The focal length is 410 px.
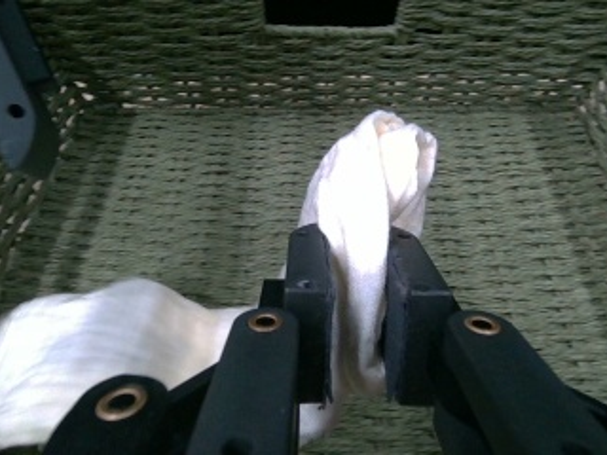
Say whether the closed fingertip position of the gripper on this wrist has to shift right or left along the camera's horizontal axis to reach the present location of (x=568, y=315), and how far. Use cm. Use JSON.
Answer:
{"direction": "right", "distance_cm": 13.7}

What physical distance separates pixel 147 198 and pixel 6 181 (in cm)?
7.8

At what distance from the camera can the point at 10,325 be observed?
0.193 m

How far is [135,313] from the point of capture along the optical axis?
0.194m

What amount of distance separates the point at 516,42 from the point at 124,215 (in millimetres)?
278

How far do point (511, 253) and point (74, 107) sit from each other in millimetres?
315

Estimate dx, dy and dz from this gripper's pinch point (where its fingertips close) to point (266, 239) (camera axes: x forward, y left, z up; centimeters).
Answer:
(14.4, 3.3, -0.1)

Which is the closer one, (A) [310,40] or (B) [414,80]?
(A) [310,40]

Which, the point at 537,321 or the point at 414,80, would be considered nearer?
the point at 537,321

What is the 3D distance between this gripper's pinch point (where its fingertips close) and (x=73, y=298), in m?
0.150

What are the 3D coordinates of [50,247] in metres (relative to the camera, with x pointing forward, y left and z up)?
(0.254, 0.156, -0.012)

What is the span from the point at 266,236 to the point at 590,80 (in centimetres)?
24.9

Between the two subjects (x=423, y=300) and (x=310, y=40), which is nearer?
(x=423, y=300)

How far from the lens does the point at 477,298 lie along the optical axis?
0.234 metres

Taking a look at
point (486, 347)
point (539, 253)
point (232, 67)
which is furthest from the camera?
point (232, 67)

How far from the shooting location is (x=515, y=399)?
0.168ft

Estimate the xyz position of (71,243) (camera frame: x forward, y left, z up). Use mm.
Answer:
(256, 144, -10)

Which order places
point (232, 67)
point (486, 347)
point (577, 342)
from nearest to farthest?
point (486, 347)
point (577, 342)
point (232, 67)

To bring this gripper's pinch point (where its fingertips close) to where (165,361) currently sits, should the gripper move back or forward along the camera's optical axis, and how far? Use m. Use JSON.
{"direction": "forward", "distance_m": 0.074}

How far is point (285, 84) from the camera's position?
11.56 inches

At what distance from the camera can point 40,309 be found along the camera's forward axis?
0.196 meters

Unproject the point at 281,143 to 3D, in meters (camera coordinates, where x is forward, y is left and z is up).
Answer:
(0.298, 0.016, 0.061)

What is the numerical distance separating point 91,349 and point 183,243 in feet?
0.284

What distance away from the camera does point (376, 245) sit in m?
0.086

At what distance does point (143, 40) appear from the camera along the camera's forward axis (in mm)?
264

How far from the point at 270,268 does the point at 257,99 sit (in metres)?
0.135

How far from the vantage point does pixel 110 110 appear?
31.5 centimetres
